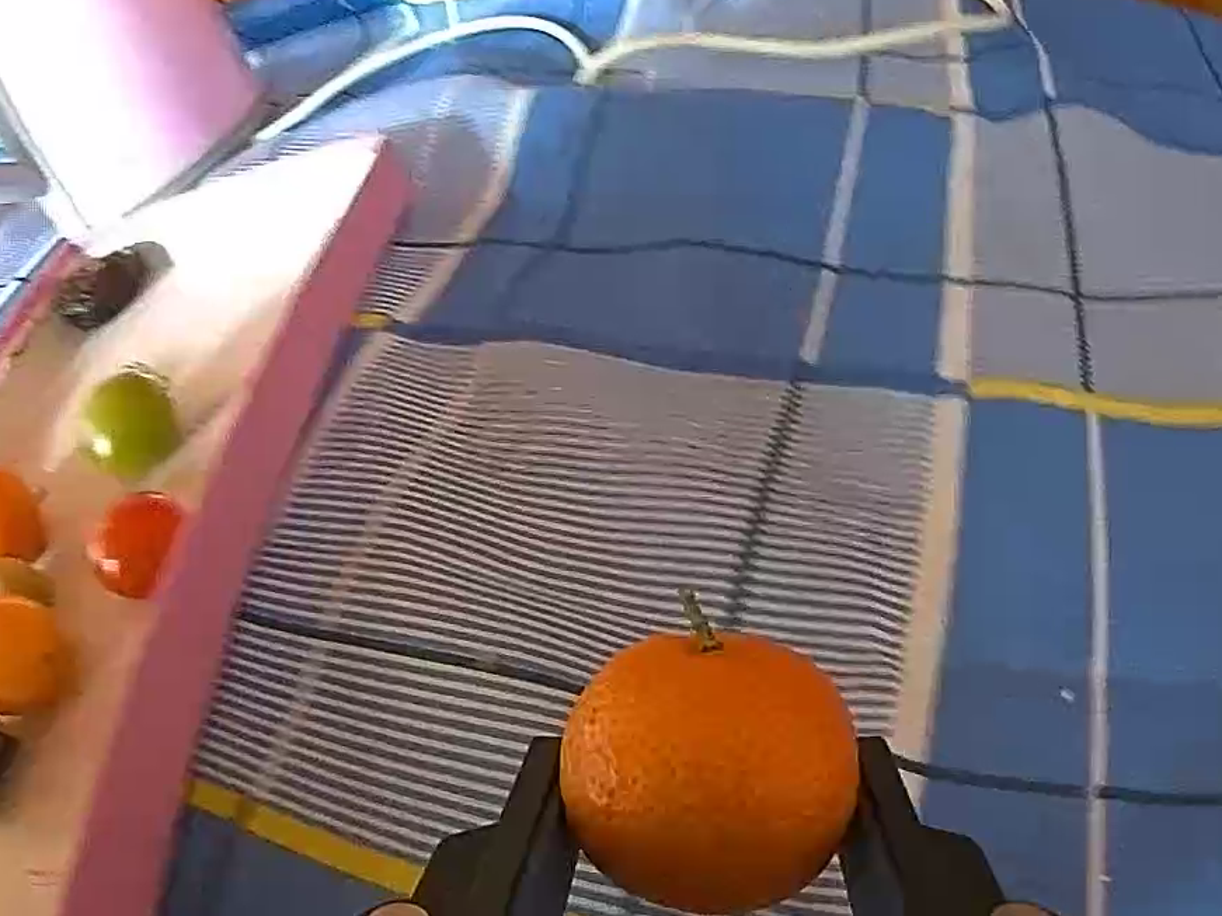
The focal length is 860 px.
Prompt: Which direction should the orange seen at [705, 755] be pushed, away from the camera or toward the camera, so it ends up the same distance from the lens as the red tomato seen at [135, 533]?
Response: Away from the camera

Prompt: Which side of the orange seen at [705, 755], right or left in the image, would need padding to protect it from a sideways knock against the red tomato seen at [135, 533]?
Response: Left

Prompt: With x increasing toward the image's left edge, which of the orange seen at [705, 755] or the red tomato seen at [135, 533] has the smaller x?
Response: The orange

